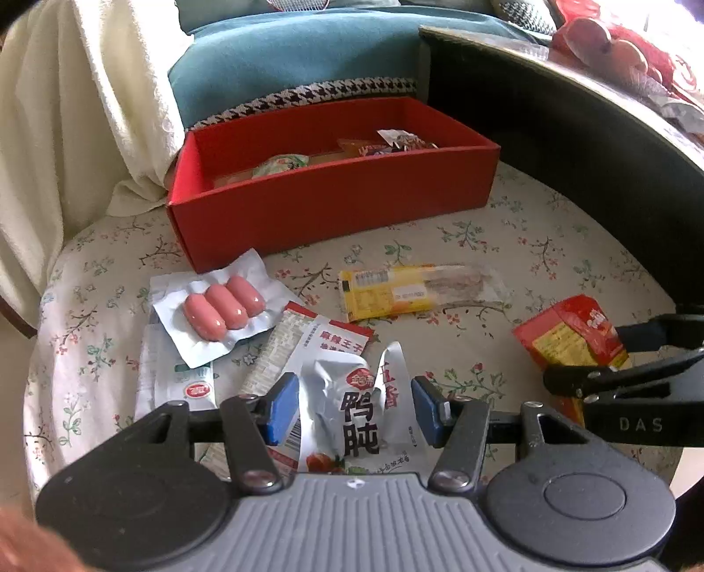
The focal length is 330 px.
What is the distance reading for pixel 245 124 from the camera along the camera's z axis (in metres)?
0.323

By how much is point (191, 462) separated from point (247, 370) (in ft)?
0.473

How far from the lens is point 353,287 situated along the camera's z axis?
0.766 ft

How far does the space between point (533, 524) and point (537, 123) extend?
0.401 m

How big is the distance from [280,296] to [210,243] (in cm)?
7.0

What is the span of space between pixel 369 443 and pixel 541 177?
14.69 inches

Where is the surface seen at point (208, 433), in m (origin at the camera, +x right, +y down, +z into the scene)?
(-0.046, 0.040, 0.091)

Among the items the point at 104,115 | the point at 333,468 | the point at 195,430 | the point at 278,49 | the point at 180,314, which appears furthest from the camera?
the point at 278,49

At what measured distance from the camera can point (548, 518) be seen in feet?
0.141

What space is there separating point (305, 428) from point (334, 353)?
4.0cm

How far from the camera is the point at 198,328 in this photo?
0.640 feet

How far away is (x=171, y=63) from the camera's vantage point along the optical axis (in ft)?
0.953

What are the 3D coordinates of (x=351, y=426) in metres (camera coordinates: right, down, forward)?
(-0.001, 0.053, 0.139)

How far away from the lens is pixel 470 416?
3.51 inches

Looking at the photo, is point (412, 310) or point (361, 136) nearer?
point (412, 310)

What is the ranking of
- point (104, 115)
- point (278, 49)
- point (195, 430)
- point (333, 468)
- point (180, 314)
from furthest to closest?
point (278, 49), point (104, 115), point (180, 314), point (333, 468), point (195, 430)

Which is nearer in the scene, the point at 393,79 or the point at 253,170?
the point at 253,170

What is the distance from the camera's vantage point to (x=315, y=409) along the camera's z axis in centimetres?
14.8

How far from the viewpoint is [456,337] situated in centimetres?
21.5

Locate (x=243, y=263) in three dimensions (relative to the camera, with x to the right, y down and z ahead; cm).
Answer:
(-8.5, -3.3, 24.1)

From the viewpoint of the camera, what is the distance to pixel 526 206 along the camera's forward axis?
308mm

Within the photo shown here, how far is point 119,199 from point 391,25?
1.429 feet

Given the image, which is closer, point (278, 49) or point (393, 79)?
point (278, 49)
